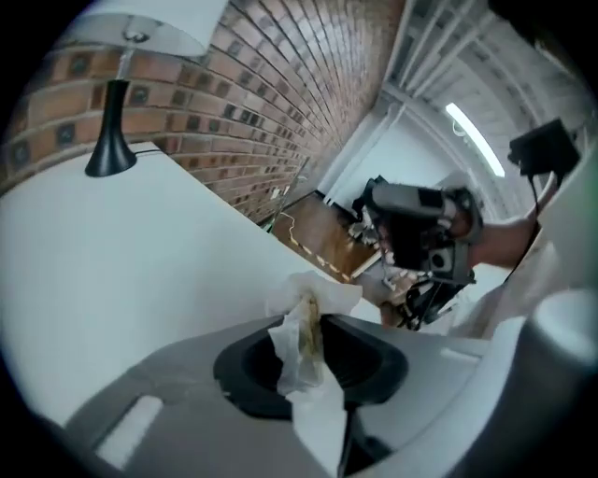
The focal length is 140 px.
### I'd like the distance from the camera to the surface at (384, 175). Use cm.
Its depth is about 247.7 centimeters.

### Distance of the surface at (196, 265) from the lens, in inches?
Roughly 4.5 inches from the viewpoint.

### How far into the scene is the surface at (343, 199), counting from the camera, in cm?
Depth: 288.1 centimeters.

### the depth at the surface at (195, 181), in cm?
I'd estimate 18.8 centimeters.

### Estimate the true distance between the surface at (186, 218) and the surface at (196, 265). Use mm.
~68 millimeters

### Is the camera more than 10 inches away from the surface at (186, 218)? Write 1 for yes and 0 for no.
0

